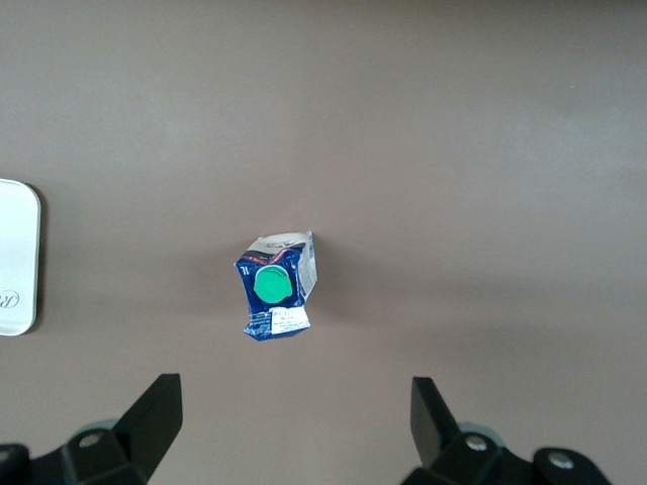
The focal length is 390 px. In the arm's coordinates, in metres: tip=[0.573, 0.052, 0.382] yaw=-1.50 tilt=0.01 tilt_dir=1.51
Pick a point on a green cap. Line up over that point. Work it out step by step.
Green cap: at (273, 285)
Spot straight below the gripper: (318, 255)
Offset right in the image ≈ -0.036 m
Offset up in the image ≈ 0.003 m
Image right, in the arm's axes = (cos(yaw), sin(yaw)) = (cos(-1.50), sin(-1.50)) = (0.071, -0.997)
Image up, in the arm's axes = (-sin(yaw), cos(yaw)) = (0.997, 0.071)
Move = offset right · image right + offset up · image up = -0.036 · (0.071, -0.997) + 0.003 · (0.997, 0.071) = (0.000, 0.036) m
Goal = tip + move = (0.573, 0.052) + (0.000, 0.036) = (0.573, 0.088) m
Length of the move = √(0.000² + 0.036²) = 0.036 m
Lined up already (within 0.02 m)? 0.036 ≥ 0.02, so no
